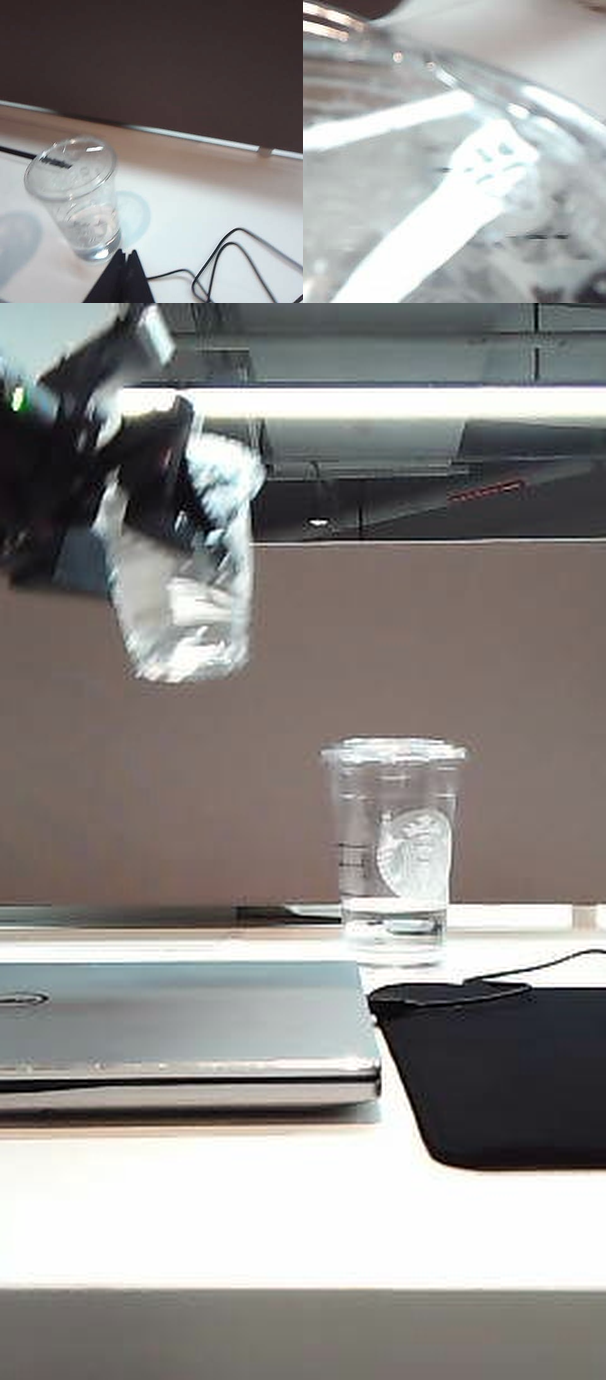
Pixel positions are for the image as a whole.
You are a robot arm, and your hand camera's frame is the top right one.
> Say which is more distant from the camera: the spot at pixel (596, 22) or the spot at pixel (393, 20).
The spot at pixel (596, 22) is farther.
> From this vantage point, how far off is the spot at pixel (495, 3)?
The depth is 73.3 centimeters.
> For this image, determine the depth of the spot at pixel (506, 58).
Somewhere near 65.4 centimeters.
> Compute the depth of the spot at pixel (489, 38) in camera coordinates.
Roughly 67.2 centimeters from the viewpoint.
